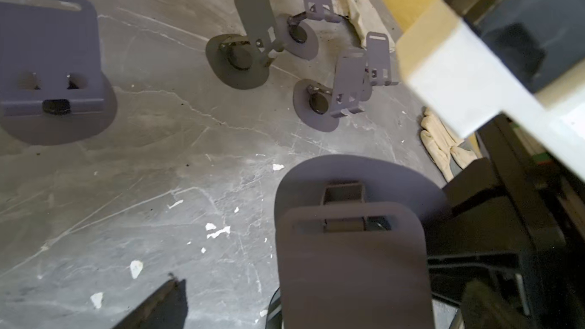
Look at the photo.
End effector frame, image vertical: up or down toward the dark grey metal phone stand located at (52, 95)?
up
What's the distance to the dark grey metal phone stand located at (52, 95) from the camera position?
approximately 0.215 m
Do we move right or left to line up with the dark grey metal phone stand located at (52, 95)?
left
